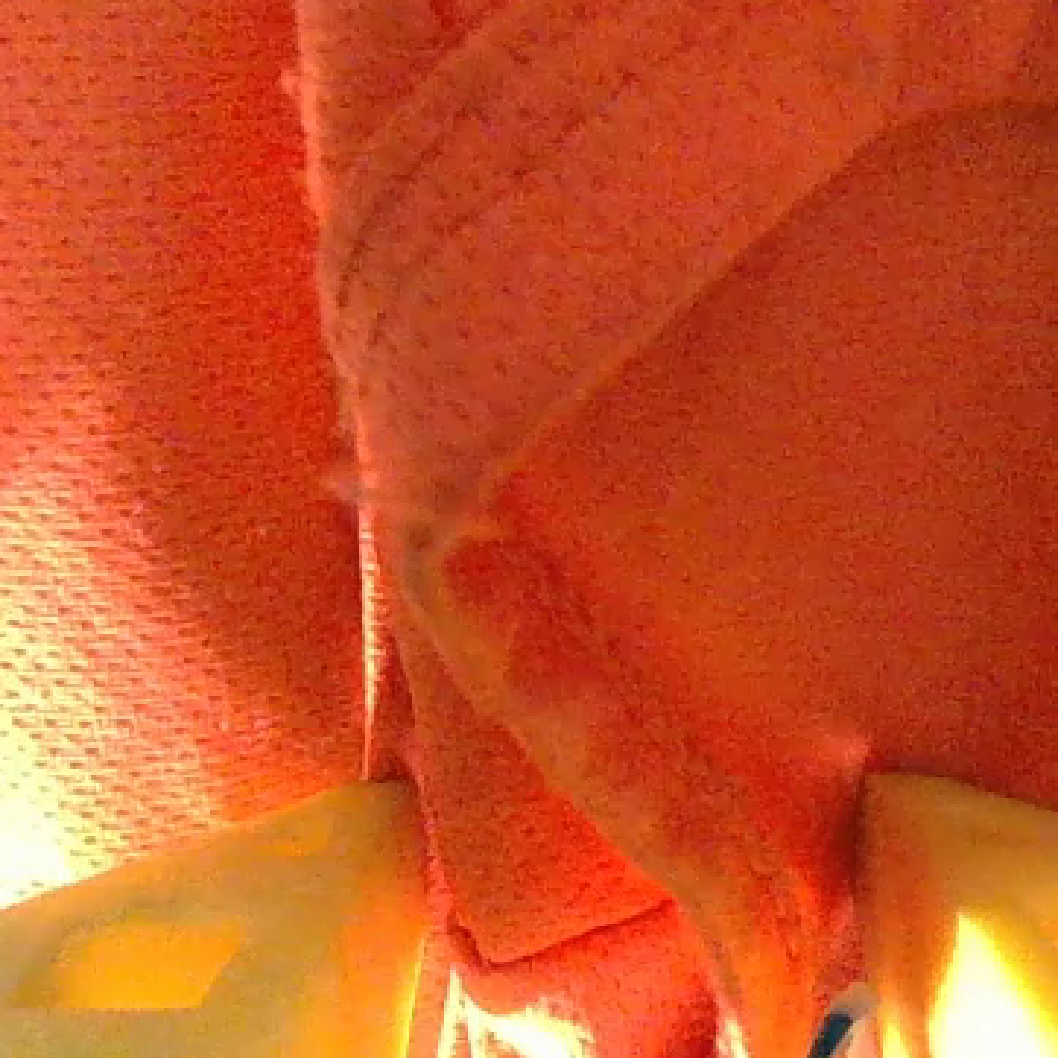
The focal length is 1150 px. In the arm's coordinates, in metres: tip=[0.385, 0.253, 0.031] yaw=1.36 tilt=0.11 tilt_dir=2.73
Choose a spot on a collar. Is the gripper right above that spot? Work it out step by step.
Collar: at (854, 24)
Going straight down, the gripper lands at: (642, 834)
Error right in the picture ~ 0.014 m
Error up in the picture ~ 0.062 m
Picture right, in the arm's axes = (cos(yaw), sin(yaw)) = (cos(1.36), sin(1.36)) = (0.209, 0.978)
Picture up, in the arm's axes = (-sin(yaw), cos(yaw)) = (-0.978, 0.209)
Move = error right * picture right + error up * picture up = 0.014 * (0.209, 0.978) + 0.062 * (-0.978, 0.209) = (-0.058, 0.027) m
New position = tip + move = (0.385, 0.253) + (-0.058, 0.027) = (0.327, 0.280) m
Distance to move = sqrt((-0.058)**2 + 0.027**2) = 0.064 m
Lined up (within 0.02 m)? 0.064 >= 0.02, so no
